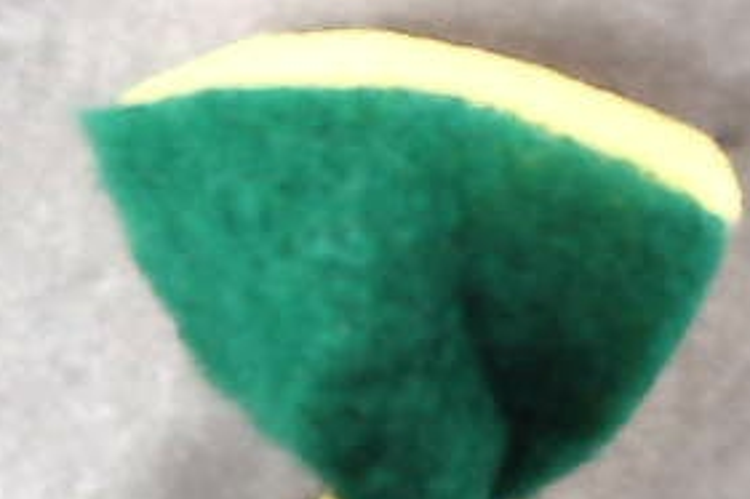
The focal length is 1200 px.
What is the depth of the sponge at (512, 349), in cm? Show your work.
True size ≈ 5.2 cm
Edges: (297, 453), (721, 250)
Size in pixels = √((721 − 297)² + (453 − 250)²) = 470 px
Depth = focal length × true size ÷ size in pixels = 1200 × 5.2 ÷ 470 = 13.3 cm
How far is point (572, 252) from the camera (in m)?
0.127
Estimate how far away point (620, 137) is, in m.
0.133
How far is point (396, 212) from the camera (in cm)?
12.5
